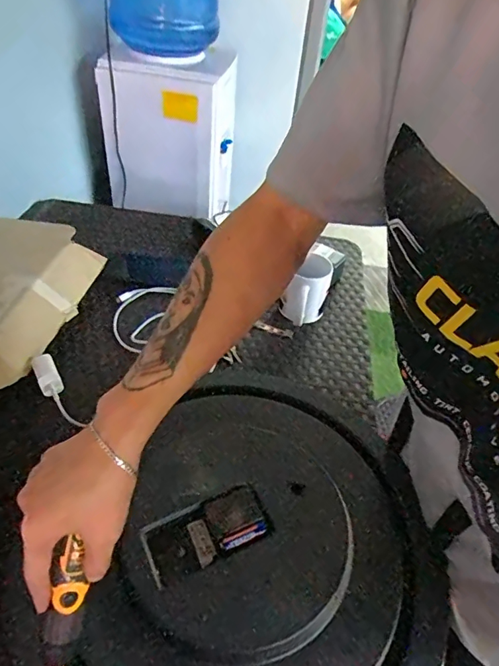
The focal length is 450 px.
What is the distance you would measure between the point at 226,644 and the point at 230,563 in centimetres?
7.0

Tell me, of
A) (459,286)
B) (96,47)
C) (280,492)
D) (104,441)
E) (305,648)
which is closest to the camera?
(459,286)

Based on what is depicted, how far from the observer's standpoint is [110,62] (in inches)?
39.99

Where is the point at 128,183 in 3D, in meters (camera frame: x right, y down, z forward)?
(-0.316, -0.390, 1.179)

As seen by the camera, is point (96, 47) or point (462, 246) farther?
point (96, 47)

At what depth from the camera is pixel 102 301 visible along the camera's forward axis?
765mm

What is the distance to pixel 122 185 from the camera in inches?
46.86

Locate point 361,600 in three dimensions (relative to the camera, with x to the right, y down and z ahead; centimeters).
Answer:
(11.2, 26.6, 45.1)

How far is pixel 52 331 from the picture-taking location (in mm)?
683

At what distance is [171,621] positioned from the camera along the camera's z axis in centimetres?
43.1

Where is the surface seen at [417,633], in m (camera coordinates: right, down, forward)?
(0.163, 0.290, 0.438)

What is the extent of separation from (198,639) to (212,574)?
57mm

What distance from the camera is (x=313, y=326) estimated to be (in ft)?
2.60

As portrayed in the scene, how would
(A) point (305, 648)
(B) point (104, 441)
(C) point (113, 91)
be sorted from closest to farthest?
(B) point (104, 441), (A) point (305, 648), (C) point (113, 91)

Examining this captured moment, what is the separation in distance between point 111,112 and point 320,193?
923mm

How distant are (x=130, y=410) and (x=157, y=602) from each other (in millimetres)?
232

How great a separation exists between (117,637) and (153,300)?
525 millimetres

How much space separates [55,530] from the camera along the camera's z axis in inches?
12.76

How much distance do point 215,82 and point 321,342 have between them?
69.9 centimetres

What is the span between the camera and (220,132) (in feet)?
3.74

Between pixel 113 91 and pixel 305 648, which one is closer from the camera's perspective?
pixel 305 648

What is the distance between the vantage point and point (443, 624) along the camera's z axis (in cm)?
44.2

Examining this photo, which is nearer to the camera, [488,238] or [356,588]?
[488,238]
